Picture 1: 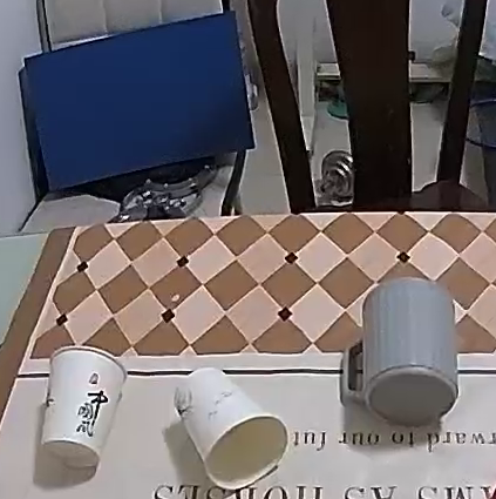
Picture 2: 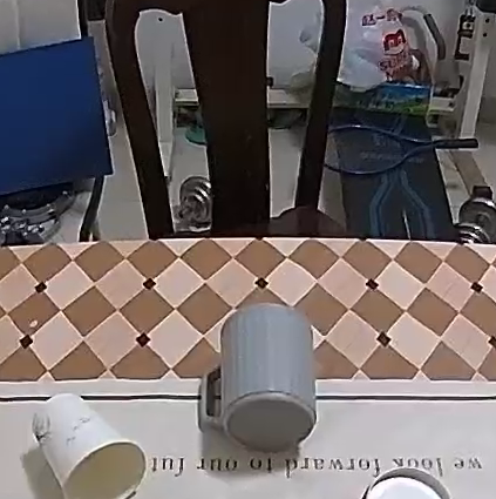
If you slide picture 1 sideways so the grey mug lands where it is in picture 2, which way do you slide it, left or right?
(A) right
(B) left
B
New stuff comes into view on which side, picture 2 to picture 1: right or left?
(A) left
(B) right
A
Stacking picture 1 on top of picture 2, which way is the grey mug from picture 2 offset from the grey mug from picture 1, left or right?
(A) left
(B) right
A
